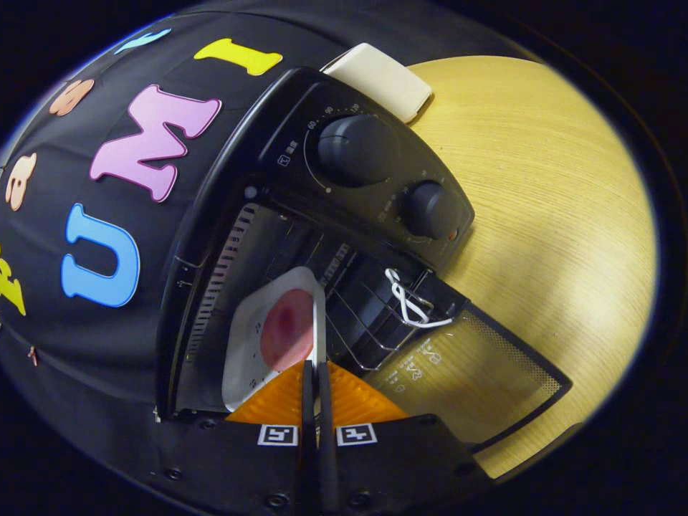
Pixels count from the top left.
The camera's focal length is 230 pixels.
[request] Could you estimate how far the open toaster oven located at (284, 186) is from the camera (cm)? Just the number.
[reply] 9.1
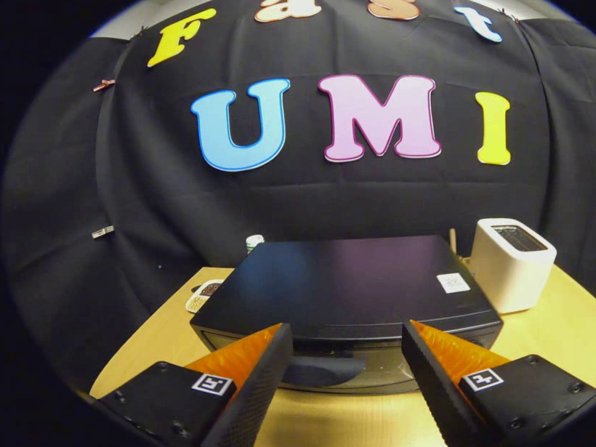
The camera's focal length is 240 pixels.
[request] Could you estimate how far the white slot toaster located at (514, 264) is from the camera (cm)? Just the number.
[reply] 27.9
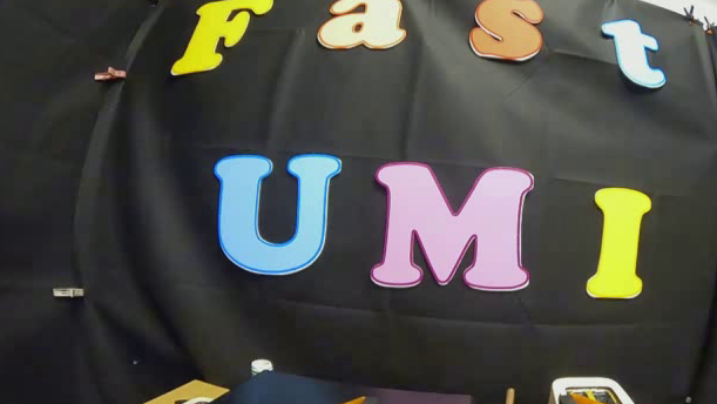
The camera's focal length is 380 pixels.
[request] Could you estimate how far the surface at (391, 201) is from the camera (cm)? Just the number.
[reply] 88.3
